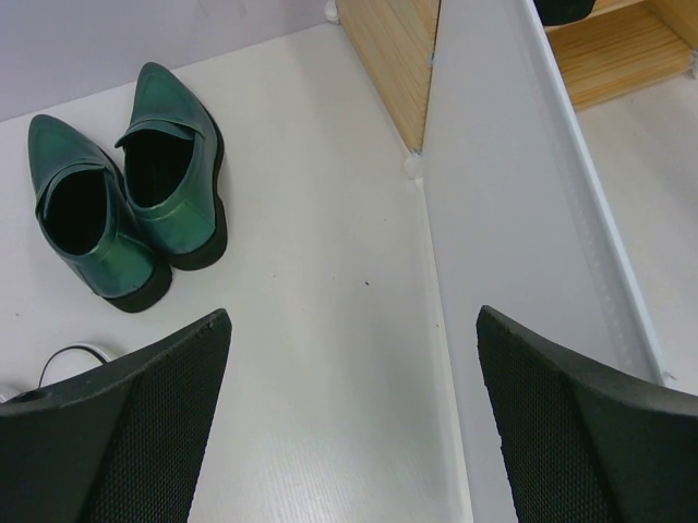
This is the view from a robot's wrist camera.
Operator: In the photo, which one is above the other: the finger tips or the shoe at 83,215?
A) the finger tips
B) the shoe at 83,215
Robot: B)
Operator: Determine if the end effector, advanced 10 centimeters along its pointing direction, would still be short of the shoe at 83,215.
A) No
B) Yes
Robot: B)
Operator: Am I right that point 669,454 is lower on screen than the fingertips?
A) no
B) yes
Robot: B)
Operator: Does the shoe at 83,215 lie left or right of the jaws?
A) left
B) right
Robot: A)
